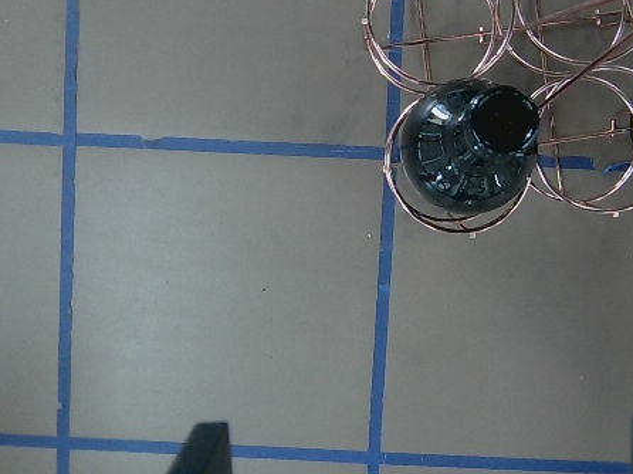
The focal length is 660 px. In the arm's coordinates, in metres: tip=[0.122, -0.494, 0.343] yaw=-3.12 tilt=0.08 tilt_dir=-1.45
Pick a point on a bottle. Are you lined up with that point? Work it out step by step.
Bottle: at (470, 132)
Spot straight below the gripper: (399, 258)
Gap right in the picture ≈ 0.024 m
Gap up in the picture ≈ 0.079 m
Picture right, in the arm's axes = (cos(yaw), sin(yaw)) = (cos(-3.12), sin(-3.12)) = (-1.000, -0.022)
Picture up, in the arm's axes = (-sin(yaw), cos(yaw)) = (0.022, -1.000)
Move = gap right × picture right + gap up × picture up = 0.024 × (-1.000, -0.022) + 0.079 × (0.022, -1.000) = (-0.022, -0.080) m
Target = tip + move = (0.122, -0.494) + (-0.022, -0.080) = (0.100, -0.574) m
Distance to move = √((-0.022)² + (-0.080)²) = 0.083 m
Lined up (within 0.02 m)? 0.083 ≥ 0.02, so no
